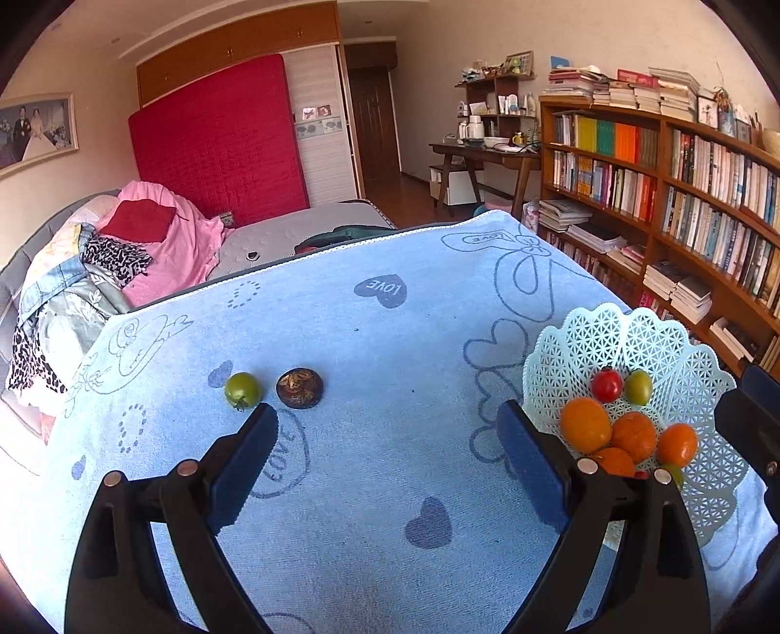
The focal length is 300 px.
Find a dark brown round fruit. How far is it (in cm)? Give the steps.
Position in the image: (299, 388)
Edge pixels: (299, 367), (299, 409)
Size in pixels = 409 - 367 = 42 px
Physical size ~ 3.6 cm
Distance = focal length * physical size / size in pixels = 300 * 3.6 / 42 = 25.7 cm
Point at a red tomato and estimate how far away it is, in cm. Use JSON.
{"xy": [607, 384], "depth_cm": 19.1}
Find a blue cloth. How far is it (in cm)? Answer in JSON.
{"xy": [390, 342], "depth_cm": 29.9}
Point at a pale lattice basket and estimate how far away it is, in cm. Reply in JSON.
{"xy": [634, 337], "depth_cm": 20.6}
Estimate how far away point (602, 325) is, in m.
0.216
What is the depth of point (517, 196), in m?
1.543
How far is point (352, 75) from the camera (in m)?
3.871
